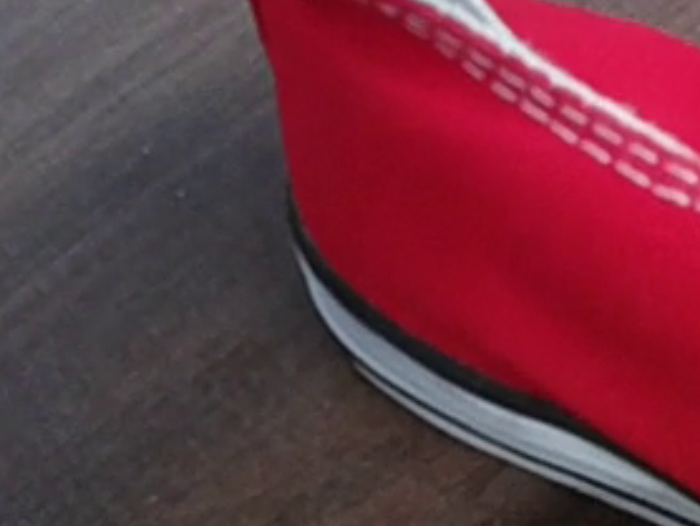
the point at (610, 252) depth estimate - 7.8 cm.
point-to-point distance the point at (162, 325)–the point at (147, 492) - 3.1 cm.
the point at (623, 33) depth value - 10.6 cm.
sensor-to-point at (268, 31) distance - 10.4 cm.
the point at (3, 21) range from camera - 20.7 cm.
